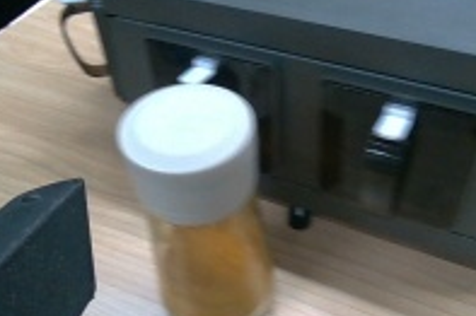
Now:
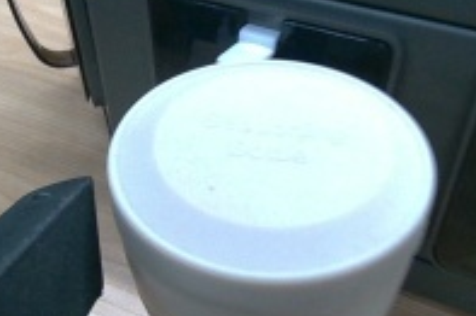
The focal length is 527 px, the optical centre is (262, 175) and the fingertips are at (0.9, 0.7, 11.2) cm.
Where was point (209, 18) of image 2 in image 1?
[179, 52]
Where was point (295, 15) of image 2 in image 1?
[223, 52]
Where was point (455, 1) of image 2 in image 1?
[297, 45]
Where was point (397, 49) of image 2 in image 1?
[276, 68]
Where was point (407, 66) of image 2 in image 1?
[282, 77]
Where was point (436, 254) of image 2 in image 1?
[323, 186]
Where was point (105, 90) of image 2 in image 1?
[126, 93]
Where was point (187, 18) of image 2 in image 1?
[168, 51]
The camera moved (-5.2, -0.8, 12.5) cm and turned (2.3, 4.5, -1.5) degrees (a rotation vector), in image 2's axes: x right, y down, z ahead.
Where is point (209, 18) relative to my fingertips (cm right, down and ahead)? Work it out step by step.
In image 1: (179, 52)
Lens distortion: small
Without the rotation = (179, 52) rotated by (-2.3, -4.5, 1.5) degrees = (140, 70)
Parallax in x = 140 - 209 = -69 px
Pixels from centre = 140 - 262 = -122 px
Depth = (focal length · move right - pixels from centre · move ahead) / parallax = (527 · (-5.2) - (-122) · 12.5) / (-69) = (-2740.4 - (-1525)) / (-69) = -1215.4 / (-69) = 17.6 cm
Right of the camera = (x - centre x) · depth / focal length = (209 - 262) · 17.6 / 527 = -1.8 cm
Down from the camera = (y - centre y) · depth / focal length = (18 - 175) · 17.6 / 527 = -5.2 cm
From the fingertips = (right, down, depth) - fingertips = (-1.8, -5.2, 17.6) - (0.9, 0.7, 11.2) = (-2.7, -5.9, 6.4) cm
Would closing now pinch that exact spot? no
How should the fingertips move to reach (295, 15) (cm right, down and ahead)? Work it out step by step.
In image 1: (223, 52)
Lens distortion: small
Without the rotation = (223, 52) rotated by (-2.3, -4.5, 1.5) degrees = (185, 72)
Parallax in x = 185 - 295 = -110 px
Pixels from centre = 185 - 262 = -77 px
Depth = (focal length · move right - pixels from centre · move ahead) / parallax = (527 · (-5.2) - (-77) · 12.5) / (-110) = (-2740.4 - (-962.5)) / (-110) = -1777.9 / (-110) = 16.2 cm
Right of the camera = (x - centre x) · depth / focal length = (295 - 262) · 16.2 / 527 = 1.0 cm
Down from the camera = (y - centre y) · depth / focal length = (15 - 175) · 16.2 / 527 = -4.9 cm
From the fingertips = (right, down, depth) - fingertips = (1.0, -4.9, 16.2) - (0.9, 0.7, 11.2) = (0.1, -5.6, 5.0) cm
Would closing now pinch that exact spot? no
